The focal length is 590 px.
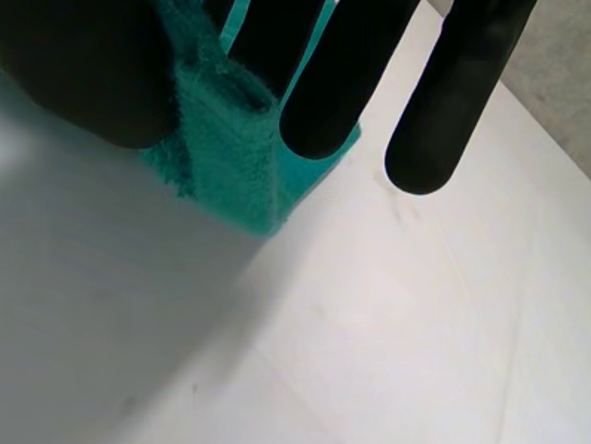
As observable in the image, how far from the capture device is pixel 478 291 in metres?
0.34

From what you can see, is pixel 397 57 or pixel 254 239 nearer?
pixel 254 239

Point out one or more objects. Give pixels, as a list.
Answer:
- towel [245, 150]

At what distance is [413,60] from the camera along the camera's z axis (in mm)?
495

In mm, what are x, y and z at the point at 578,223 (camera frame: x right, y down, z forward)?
(249, 0, 542)

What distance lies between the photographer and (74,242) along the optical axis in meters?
0.18

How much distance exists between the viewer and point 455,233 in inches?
14.28

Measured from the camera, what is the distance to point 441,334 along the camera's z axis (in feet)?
0.97

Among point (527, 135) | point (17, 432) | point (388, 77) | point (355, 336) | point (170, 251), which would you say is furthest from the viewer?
point (527, 135)

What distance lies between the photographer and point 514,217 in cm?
44.5

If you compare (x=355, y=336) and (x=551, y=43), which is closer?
(x=355, y=336)

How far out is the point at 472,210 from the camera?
400 mm

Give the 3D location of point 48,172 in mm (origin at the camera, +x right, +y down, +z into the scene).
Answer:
(-83, -16, 189)

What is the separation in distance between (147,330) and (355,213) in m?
0.14

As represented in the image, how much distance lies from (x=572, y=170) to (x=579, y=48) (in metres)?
0.13

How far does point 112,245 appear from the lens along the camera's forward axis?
0.19 m

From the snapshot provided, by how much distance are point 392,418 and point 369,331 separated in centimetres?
3.6

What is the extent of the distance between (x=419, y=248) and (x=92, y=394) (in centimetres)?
20.6
